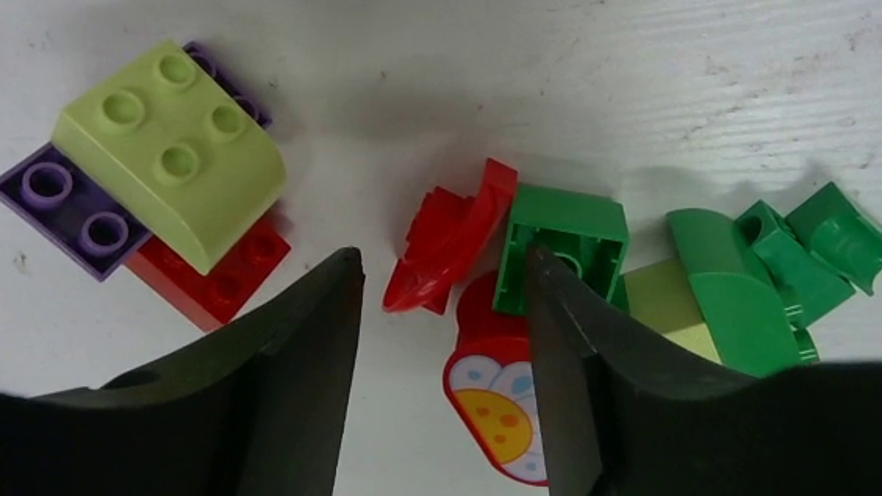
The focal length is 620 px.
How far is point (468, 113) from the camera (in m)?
0.175
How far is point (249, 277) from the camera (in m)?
0.182
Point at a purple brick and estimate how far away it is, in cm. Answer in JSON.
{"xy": [46, 188], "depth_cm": 13.9}
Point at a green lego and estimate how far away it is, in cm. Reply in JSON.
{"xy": [157, 133], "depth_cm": 14.0}
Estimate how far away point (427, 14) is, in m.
0.163
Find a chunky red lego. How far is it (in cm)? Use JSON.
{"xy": [452, 229], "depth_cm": 17.1}
